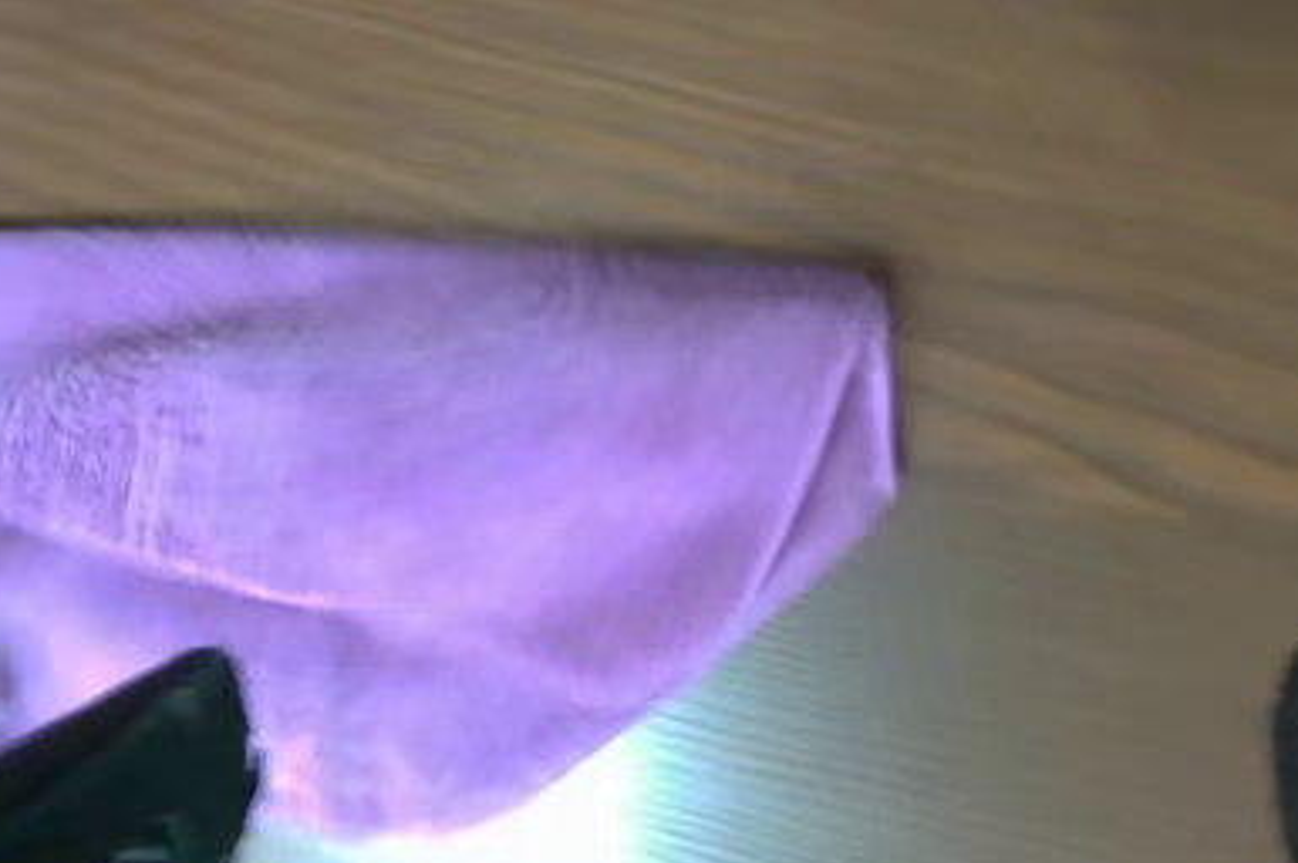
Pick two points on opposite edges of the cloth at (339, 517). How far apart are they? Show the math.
Real size ≈ 18.2 cm
Edges: (324, 830), (353, 241)
Size in pixels = sqrt((353 - 324)^2 + (830 - 241)^2) = 590 px
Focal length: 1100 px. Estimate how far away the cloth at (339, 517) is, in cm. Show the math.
Distance = focal length * real size / size in pixels = 1100 * 18.2 / 590 = 33.9 cm
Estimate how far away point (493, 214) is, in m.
0.32
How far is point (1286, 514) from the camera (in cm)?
29.3
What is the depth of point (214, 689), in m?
0.09
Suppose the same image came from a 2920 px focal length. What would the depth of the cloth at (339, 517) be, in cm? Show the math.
Distance = focal length * real size / size in pixels = 2920 * 18.2 / 590 = 90.1 cm
